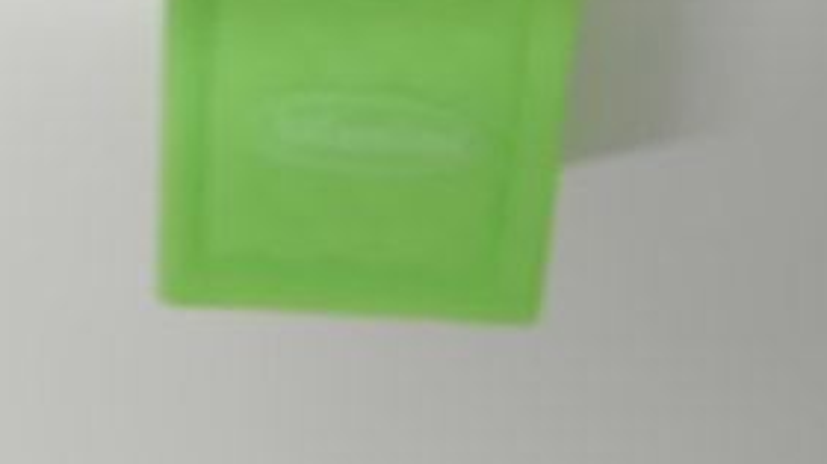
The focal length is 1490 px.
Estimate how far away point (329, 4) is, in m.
0.192
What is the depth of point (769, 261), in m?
0.260
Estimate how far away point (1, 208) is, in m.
0.258
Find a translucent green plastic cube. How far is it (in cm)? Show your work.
Location: (370, 10)
Opposite edges: (166, 72), (564, 96)
Size in the image = √((564 − 166)² + (96 − 72)²) = 399 px
Actual size ≈ 5.2 cm
Distance = focal length × actual size ÷ size in the image = 1490 × 5.2 ÷ 399 = 19.4 cm
